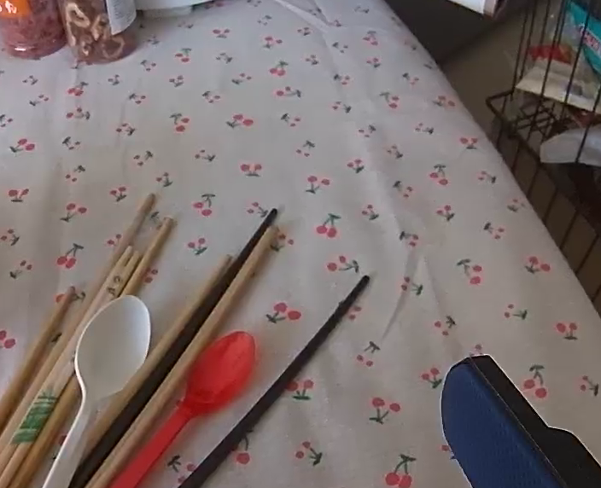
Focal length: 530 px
What's the camera depth reading for the spot at <200, 377> in m? 0.302
I need to know which is nearer the camera, the spot at <231, 317> or the spot at <358, 137>. spot at <231, 317>
What's the camera's distance to the spot at <56, 403> in m? 0.283
What's the distance from my viewpoint to the spot at <562, 113> in m? 0.545
What depth would a depth sensor at the camera report for the spot at <266, 441> in m? 0.288
Is the spot at <12, 252> more distant from the camera than 0.64 meters? no
What's the as-the-crow-flies distance from the spot at <12, 252> to the spot at <562, 113> in m? 0.477
